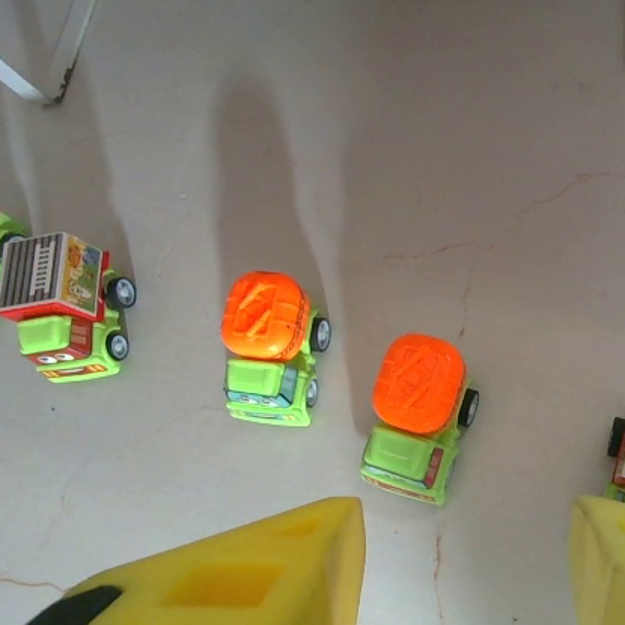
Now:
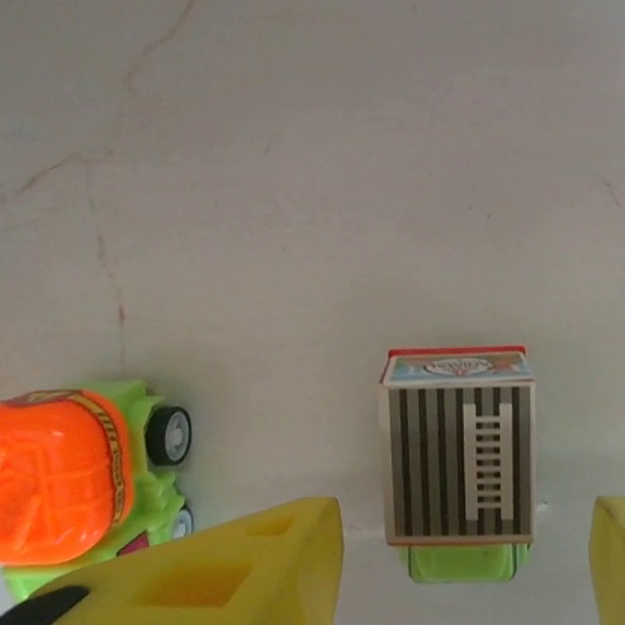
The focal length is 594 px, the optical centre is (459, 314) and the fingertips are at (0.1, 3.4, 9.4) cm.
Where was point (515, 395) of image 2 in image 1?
out of view
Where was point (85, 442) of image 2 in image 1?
[459, 367]
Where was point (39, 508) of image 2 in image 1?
[425, 391]
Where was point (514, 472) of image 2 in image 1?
out of view
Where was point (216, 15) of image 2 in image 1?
[578, 197]
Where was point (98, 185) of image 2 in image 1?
[479, 261]
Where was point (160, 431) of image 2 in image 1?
[469, 400]
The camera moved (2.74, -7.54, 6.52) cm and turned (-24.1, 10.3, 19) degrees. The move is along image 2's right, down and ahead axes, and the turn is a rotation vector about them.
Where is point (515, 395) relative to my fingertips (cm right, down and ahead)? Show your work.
Same point in image 1: out of view, so can't triangulate
Depth by eye ~ 9.6 cm
Right of the camera = (x - centre x) * depth / focal length = (515 - 459) * 9.6 / 594 = 0.9 cm
Down from the camera = (y - centre y) * depth / focal length = (395 - 314) * 9.6 / 594 = 1.3 cm
Offset = (right, down, depth) - fingertips = (0.9, 1.3, 9.6) - (0.1, 3.4, 9.4) = (0.8, -2.1, 0.2) cm
Between the fingers? maybe
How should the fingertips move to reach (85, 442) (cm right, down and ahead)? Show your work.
Same point in image 1: (459, 367)
Lens distortion: small
Corrected for the turn = (459, 367) rotated by (24.1, -10.3, -19) degrees = (324, 128)
Disparity in y = 128 - 442 = -314 px
Pixels from centre = 128 - 314 = -186 px
Depth = (focal length * move down - pixels from centre * move ahead) / disparity = (594 * (-7.54) - (-186) * 6.52) / (-314) = (-4478.76 - (-1212.72)) / (-314) = -3266.04 / (-314) = 10.4 cm
Right of the camera = (x - centre x) * depth / focal length = (85 - 459) * 10.4 / 594 = -6.5 cm
Down from the camera = (y - centre y) * depth / focal length = (442 - 314) * 10.4 / 594 = 2.2 cm
Offset = (right, down, depth) - fingertips = (-6.5, 2.2, 10.4) - (0.1, 3.4, 9.4) = (-6.6, -1.2, 1.0) cm
Between the fingers? no
